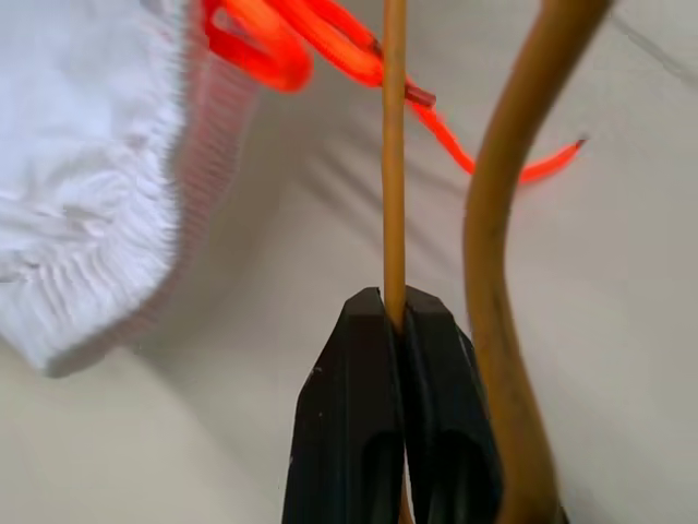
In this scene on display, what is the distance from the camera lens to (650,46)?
0.19 m

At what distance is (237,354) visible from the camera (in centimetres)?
13.0

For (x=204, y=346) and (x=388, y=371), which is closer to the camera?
(x=388, y=371)

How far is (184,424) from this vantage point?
0.411 ft

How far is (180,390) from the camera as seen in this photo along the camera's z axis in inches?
4.96

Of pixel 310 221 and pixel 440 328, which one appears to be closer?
pixel 440 328

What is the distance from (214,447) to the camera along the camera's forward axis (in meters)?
0.12

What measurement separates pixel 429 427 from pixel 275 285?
8.4 centimetres

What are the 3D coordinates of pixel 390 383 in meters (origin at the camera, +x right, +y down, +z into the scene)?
(0.007, 0.018, 0.063)

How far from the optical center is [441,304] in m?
0.08

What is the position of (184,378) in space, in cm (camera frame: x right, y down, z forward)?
(-4.7, 3.4, 12.6)

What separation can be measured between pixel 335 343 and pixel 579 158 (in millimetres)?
144

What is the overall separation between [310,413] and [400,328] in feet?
0.07

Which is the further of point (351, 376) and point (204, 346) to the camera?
point (204, 346)

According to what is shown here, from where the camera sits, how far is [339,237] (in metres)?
0.15

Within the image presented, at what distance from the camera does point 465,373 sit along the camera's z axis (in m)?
0.07

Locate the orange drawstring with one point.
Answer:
[315, 45]
